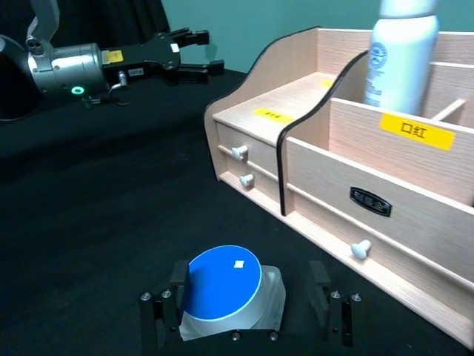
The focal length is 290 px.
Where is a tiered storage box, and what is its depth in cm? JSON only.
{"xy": [348, 148], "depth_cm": 26.2}
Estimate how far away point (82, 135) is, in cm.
54.9
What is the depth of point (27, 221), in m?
0.35
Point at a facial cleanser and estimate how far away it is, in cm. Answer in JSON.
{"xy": [400, 55], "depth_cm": 20.6}
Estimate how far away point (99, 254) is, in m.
0.29
